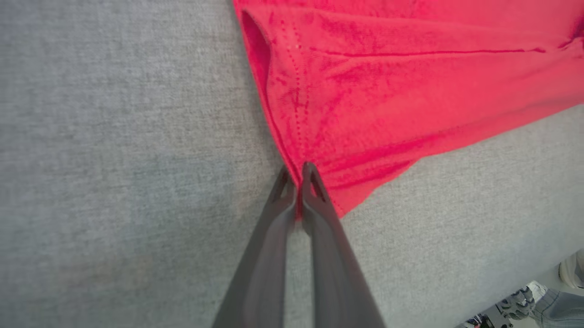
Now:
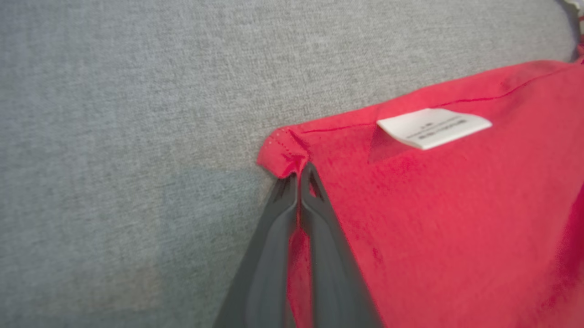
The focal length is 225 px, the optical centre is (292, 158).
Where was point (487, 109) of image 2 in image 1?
out of view
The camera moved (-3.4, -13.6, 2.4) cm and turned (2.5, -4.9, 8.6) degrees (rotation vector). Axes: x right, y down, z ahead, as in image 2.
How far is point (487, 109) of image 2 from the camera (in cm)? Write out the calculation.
Same point in image 1: out of view, so can't triangulate
Estimated depth ≈ 12.5 cm
